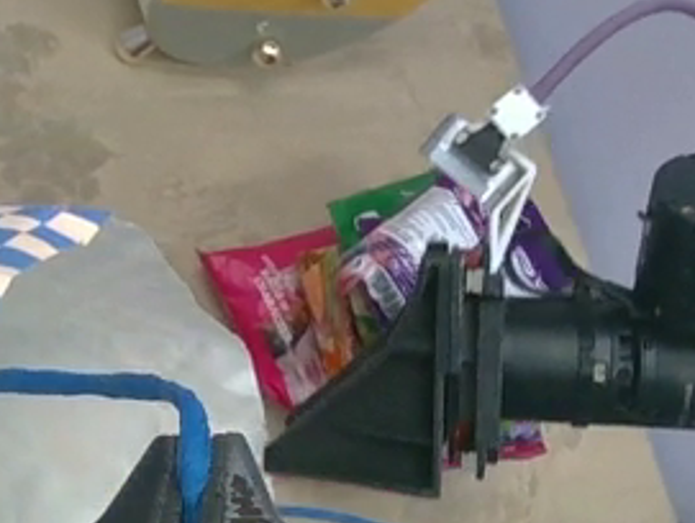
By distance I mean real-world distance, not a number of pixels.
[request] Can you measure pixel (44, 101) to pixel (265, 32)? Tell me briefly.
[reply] That's roughly 15.7 cm.
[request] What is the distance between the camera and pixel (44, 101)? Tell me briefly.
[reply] 64.1 cm.
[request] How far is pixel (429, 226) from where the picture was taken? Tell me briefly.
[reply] Roughly 62.3 cm from the viewpoint.
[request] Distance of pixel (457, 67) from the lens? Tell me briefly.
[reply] I'd estimate 94.6 cm.
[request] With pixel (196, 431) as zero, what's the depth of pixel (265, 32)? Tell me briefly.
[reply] Looks like 54.9 cm.
